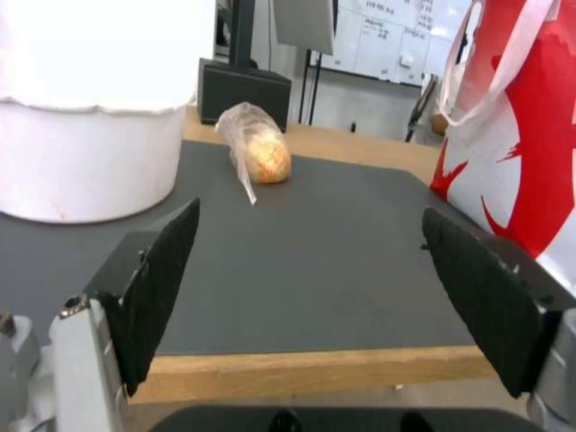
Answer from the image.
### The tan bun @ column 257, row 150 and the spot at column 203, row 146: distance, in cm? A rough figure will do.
14 cm

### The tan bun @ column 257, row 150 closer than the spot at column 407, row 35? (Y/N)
Y

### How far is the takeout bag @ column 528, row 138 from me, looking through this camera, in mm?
337 mm

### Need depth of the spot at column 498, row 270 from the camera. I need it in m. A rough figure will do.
0.09 m

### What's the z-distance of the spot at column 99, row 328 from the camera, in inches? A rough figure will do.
3 in

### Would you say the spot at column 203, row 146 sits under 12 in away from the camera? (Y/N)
N

